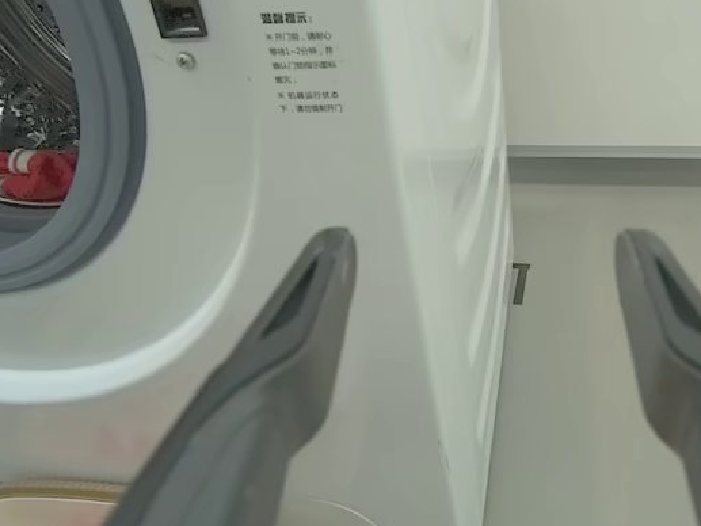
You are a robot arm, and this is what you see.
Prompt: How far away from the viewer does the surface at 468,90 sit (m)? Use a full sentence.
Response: The camera sees the surface at 468,90 at a depth of 0.517 metres.

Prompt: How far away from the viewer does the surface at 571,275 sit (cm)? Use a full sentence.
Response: The distance between the lens and the surface at 571,275 is 86.0 centimetres.

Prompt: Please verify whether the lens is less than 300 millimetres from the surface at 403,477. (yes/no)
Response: no

